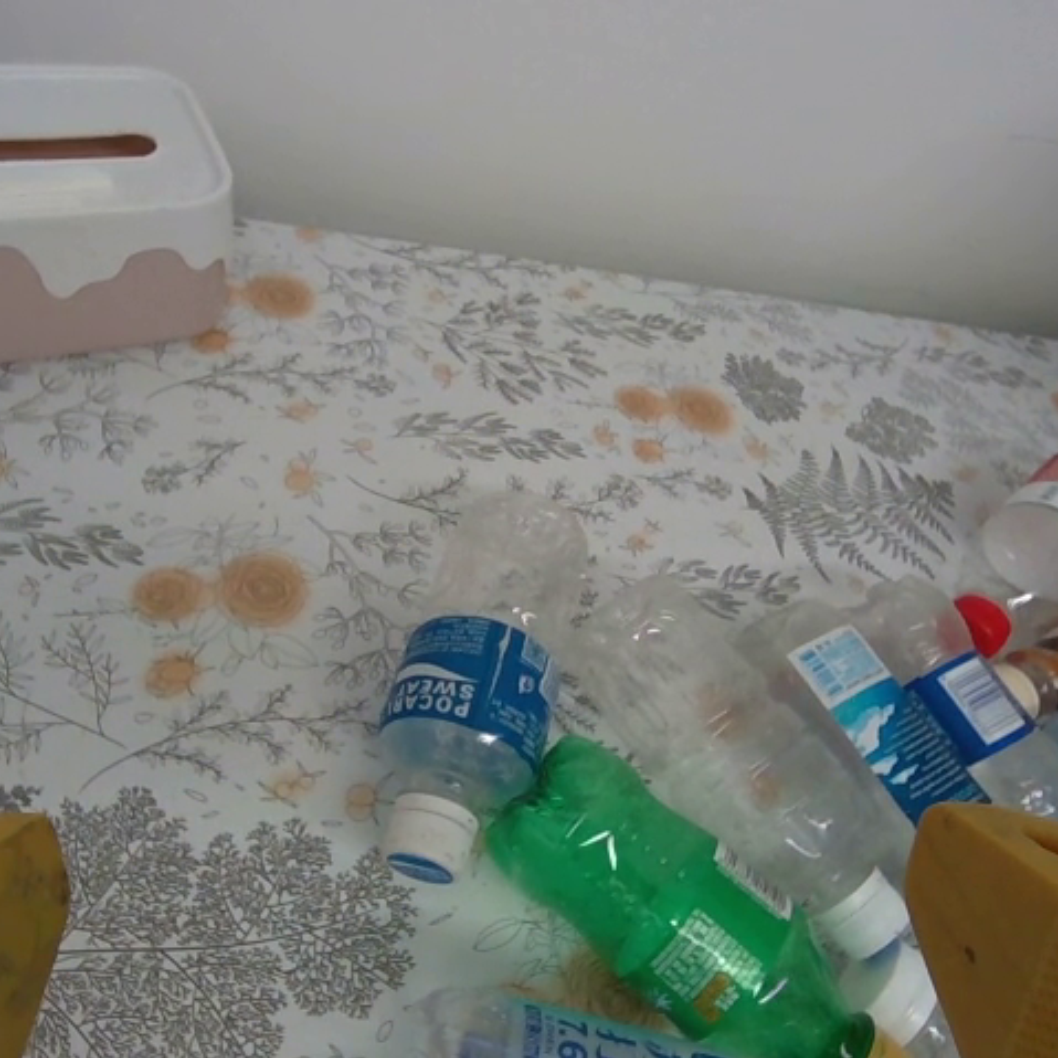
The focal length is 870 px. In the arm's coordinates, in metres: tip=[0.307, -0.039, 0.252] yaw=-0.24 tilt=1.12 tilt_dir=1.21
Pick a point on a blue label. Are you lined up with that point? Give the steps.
Blue label: pixel (467, 707)
Going straight down, the gripper lands: below the image
Error right in the image ≈ 0.037 m
Error up in the image ≈ 0.112 m
Image right, in the arm's axes = (cos(yaw), sin(yaw)) = (cos(-0.24), sin(-0.24)) = (0.971, -0.238)
Image up, in the arm's axes = (-sin(yaw), cos(yaw)) = (0.238, 0.971)
Move = error right * image right + error up * image up = 0.037 * (0.971, -0.238) + 0.112 * (0.238, 0.971) = (0.063, 0.100) m
Goal = tip + move = (0.307, -0.039) + (0.063, 0.100) = (0.370, 0.061) m
Distance to move = sqrt(0.063^2 + 0.100^2) = 0.118 m
Lined up (within 0.02 m)? 0.118 >= 0.02, so no
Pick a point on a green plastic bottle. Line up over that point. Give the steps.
Green plastic bottle: pixel (654, 884)
Going straight down, the gripper lands: below the image
Error right in the image ≈ 0.105 m
Error up in the image ≈ 0.058 m
Image right, in the arm's axes = (cos(yaw), sin(yaw)) = (cos(-0.24), sin(-0.24)) = (0.971, -0.238)
Image up, in the arm's axes = (-sin(yaw), cos(yaw)) = (0.238, 0.971)
Move = error right * image right + error up * image up = 0.105 * (0.971, -0.238) + 0.058 * (0.238, 0.971) = (0.116, 0.031) m
Goal = tip + move = (0.307, -0.039) + (0.116, 0.031) = (0.423, -0.008) m
Distance to move = sqrt(0.116^2 + 0.031^2) = 0.120 m
Already lined up (within 0.02 m)? 0.120 >= 0.02, so no
